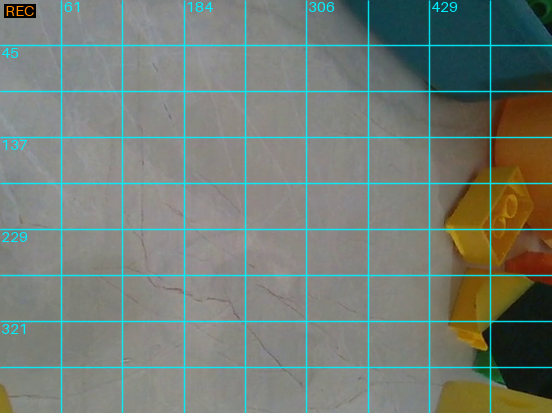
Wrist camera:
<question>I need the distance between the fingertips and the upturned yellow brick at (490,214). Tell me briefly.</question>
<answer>20.7cm from the fingertips.</answer>
